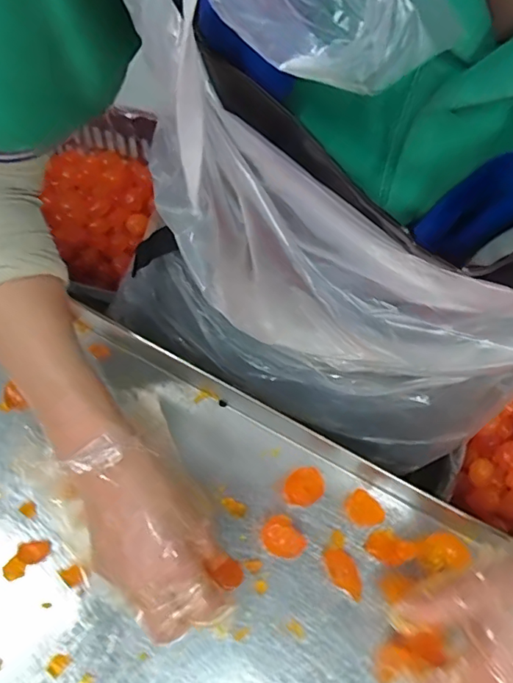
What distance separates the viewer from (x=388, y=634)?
0.350 metres

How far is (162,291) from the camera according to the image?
16.93 inches

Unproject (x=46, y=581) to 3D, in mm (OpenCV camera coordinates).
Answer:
(-144, 164, 345)

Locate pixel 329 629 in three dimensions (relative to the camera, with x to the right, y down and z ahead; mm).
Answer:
(51, 202, 353)

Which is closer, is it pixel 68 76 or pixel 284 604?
pixel 68 76

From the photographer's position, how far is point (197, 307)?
382 mm

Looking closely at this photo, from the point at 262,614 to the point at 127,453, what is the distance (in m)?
0.160

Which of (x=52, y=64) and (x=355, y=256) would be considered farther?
(x=52, y=64)

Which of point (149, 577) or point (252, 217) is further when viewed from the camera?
point (149, 577)

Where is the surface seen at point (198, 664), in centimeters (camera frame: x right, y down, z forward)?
(-3.9, 21.8, 34.0)

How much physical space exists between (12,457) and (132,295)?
0.165 metres

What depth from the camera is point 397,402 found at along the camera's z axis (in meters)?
0.341

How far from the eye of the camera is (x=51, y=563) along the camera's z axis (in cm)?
34.9

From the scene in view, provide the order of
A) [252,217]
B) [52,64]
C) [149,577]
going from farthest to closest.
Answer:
[149,577] → [52,64] → [252,217]

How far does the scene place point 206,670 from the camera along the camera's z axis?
33.9 centimetres

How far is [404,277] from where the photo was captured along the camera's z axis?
209 mm

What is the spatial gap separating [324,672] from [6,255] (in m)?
0.340

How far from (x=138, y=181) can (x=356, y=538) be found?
58.6 centimetres

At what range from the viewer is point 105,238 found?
0.733 metres

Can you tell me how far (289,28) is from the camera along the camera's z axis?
0.133m

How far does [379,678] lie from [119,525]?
0.209 meters

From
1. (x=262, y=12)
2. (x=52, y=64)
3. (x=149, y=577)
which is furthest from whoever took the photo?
(x=149, y=577)

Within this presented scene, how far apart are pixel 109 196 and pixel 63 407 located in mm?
510
